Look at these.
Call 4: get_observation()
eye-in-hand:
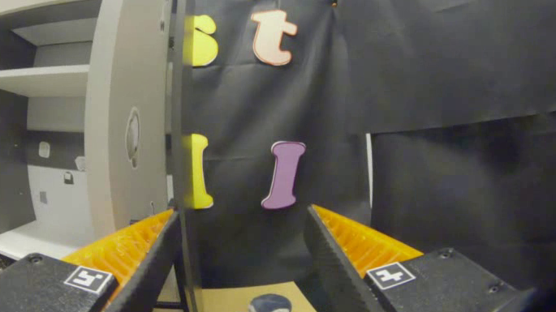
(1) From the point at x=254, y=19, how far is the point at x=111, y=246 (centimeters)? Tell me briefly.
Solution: roughly 105.2 centimeters
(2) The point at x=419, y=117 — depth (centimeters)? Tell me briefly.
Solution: It's 68.4 centimeters away.
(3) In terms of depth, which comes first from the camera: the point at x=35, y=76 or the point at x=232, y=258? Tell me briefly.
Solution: The point at x=35, y=76 is closest.
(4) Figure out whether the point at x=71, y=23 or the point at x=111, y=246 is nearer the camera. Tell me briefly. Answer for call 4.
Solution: The nearer one is the point at x=111, y=246.
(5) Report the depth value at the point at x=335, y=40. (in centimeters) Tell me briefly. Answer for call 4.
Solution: It's 98.9 centimeters away.
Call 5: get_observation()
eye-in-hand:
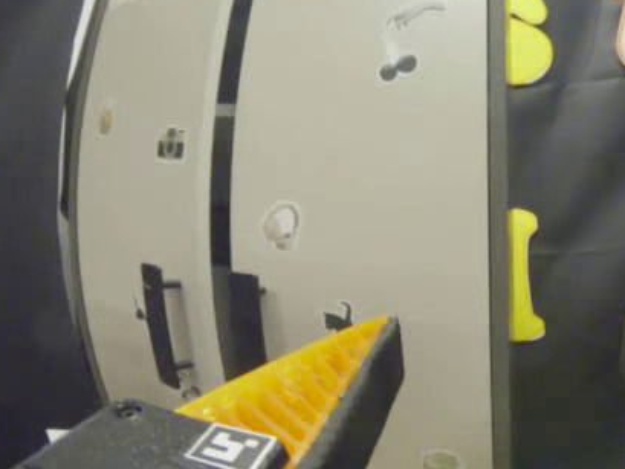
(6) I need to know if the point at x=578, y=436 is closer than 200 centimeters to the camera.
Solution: yes
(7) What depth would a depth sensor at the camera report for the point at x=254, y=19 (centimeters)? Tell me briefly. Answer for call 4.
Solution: The camera is 90.5 centimeters from the point at x=254, y=19.
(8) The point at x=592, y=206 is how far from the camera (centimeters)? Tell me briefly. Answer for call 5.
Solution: Depth: 80.1 centimeters.
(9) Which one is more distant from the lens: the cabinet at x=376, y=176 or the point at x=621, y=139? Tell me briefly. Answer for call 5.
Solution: It's the point at x=621, y=139.
